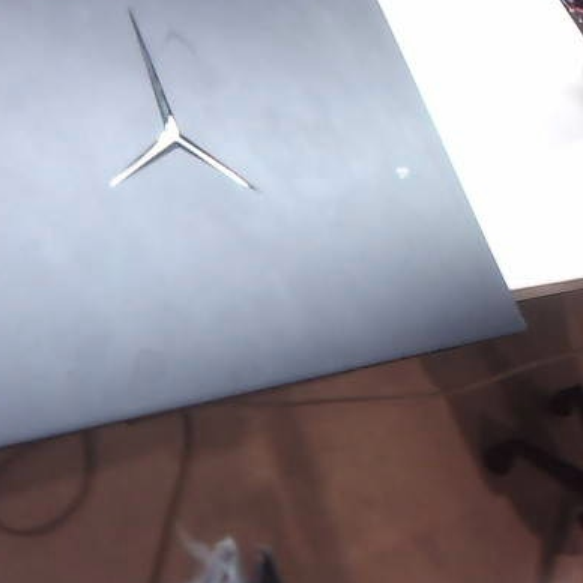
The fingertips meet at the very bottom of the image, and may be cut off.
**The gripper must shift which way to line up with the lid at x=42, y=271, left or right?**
left

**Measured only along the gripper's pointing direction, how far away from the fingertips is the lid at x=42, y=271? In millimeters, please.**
about 106 mm

